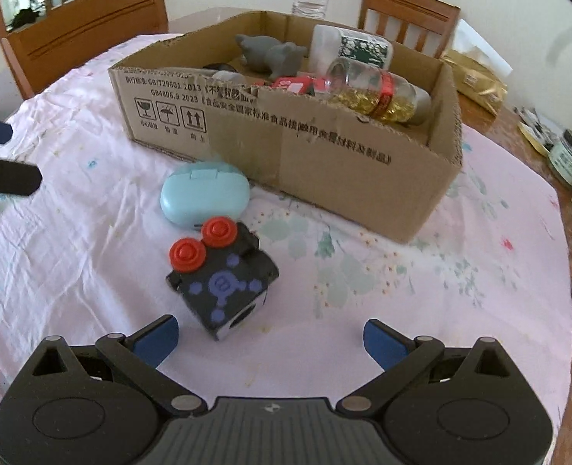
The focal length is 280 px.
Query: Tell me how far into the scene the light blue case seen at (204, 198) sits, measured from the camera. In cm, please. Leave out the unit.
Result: 16.8
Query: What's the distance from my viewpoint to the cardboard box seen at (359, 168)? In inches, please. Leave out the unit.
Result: 6.0
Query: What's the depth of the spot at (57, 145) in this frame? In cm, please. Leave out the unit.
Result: 22.0
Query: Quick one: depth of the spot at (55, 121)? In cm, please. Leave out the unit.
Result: 24.2
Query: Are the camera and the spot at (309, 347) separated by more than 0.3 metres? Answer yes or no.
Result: No.
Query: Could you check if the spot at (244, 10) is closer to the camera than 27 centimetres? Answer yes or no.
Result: No.
